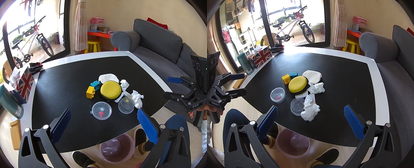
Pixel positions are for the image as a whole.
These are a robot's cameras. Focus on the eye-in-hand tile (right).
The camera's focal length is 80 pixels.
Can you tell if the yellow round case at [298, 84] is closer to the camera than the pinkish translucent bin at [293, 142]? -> Yes.
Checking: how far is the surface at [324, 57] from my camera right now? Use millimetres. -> Approximately 453 millimetres.
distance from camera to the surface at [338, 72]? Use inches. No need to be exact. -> It's roughly 14 inches from the lens.
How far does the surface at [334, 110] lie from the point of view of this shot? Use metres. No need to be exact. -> Roughly 0.24 metres.
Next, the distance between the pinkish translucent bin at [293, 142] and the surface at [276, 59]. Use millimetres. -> 653 millimetres
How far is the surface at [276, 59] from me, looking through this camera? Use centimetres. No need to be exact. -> The camera is 50 centimetres from the surface at [276, 59].
